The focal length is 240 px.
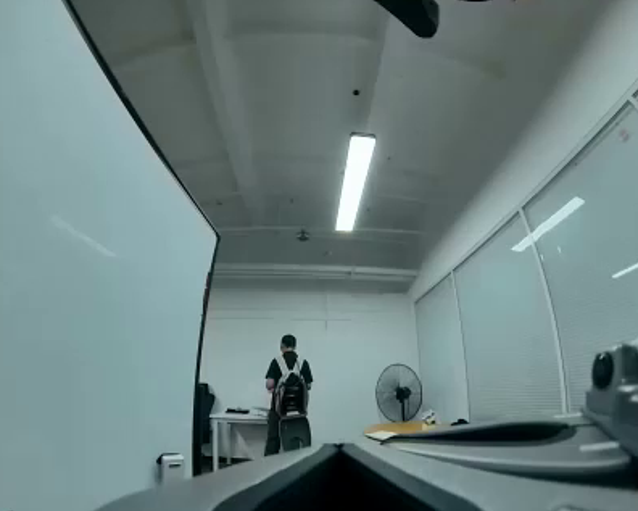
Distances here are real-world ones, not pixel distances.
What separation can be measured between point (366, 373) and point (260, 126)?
319.2 centimetres

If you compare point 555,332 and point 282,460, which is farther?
point 555,332

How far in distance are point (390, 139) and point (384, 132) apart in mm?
100

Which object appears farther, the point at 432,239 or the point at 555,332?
the point at 432,239

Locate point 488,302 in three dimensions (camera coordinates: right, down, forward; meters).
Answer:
(1.589, 0.369, 1.962)

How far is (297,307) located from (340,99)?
8.317ft

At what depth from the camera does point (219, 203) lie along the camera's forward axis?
325.9cm

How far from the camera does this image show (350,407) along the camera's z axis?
8.854 feet

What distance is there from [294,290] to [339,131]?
213.0 centimetres

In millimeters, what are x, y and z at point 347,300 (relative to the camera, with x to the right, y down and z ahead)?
(412, 649, 3485)

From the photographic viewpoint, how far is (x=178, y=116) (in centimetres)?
231.4

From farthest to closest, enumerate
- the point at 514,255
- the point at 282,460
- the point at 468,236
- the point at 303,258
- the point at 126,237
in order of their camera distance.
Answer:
the point at 303,258 → the point at 468,236 → the point at 514,255 → the point at 126,237 → the point at 282,460

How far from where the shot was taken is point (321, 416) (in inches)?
103.13

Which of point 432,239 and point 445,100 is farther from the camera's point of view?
point 432,239

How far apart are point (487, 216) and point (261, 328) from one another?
2.98m

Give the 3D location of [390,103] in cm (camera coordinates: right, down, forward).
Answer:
(64.1, -144.4, 216.6)

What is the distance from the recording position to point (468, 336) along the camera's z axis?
7.051 feet

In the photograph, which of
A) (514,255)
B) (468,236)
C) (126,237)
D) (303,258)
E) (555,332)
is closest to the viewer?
(126,237)

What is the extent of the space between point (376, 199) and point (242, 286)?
2.19 m

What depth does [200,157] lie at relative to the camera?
8.936 ft

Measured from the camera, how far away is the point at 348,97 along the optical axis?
2.20 metres

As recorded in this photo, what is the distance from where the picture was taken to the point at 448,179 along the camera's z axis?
8.943 ft

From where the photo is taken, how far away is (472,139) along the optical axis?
2.27 m
